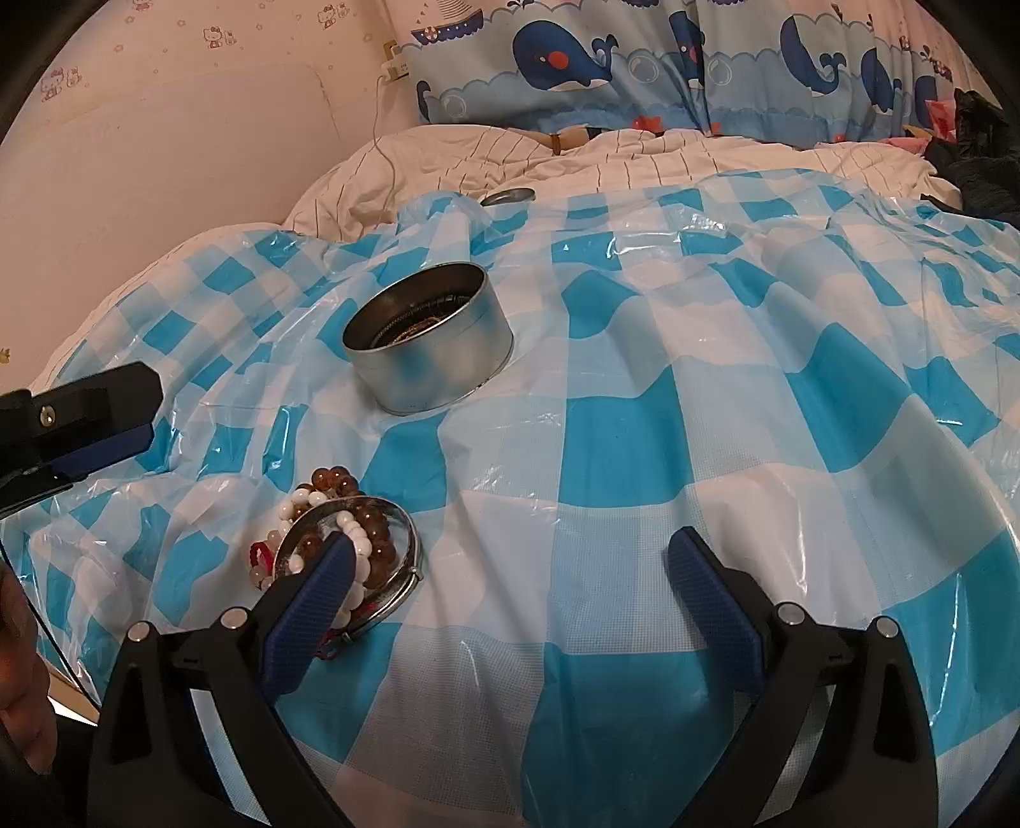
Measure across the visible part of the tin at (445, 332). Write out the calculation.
True size ≈ 9.1 cm
Endpoints: (356, 373), (501, 307)
Size in the image = √((501 - 356)² + (373 - 307)²) = 159 px
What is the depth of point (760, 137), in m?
0.59
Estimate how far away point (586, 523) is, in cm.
12.9
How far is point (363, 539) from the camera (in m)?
0.13
